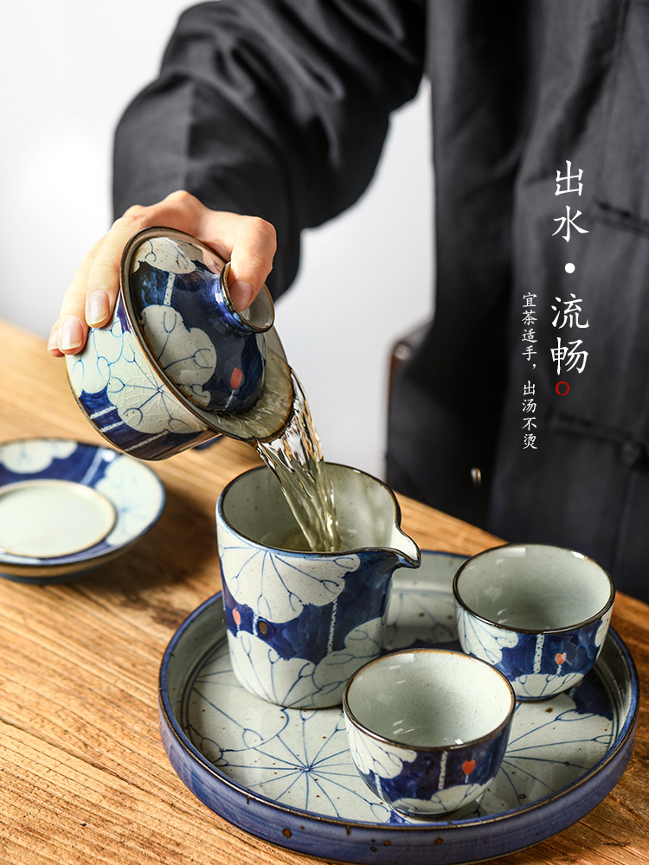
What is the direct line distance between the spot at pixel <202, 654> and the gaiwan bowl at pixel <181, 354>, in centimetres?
I get 14.4 cm.
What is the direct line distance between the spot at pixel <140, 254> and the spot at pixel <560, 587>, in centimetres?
I get 23.2 cm.
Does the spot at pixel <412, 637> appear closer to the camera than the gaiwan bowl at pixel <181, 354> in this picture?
No
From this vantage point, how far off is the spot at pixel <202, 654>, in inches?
23.2 in or so.
